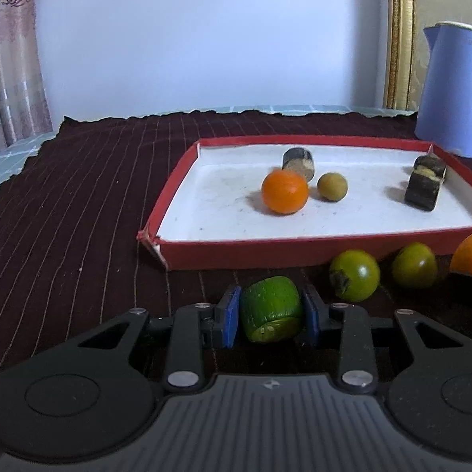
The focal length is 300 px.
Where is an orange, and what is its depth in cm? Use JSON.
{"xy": [284, 189], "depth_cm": 25.7}
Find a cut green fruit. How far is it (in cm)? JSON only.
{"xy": [270, 306], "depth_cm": 12.9}
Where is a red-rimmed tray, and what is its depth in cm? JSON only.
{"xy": [210, 220], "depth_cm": 26.5}
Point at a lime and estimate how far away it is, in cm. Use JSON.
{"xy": [354, 272], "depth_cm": 17.6}
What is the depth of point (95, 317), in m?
0.170
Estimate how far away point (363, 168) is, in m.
0.354
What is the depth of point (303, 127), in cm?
50.0
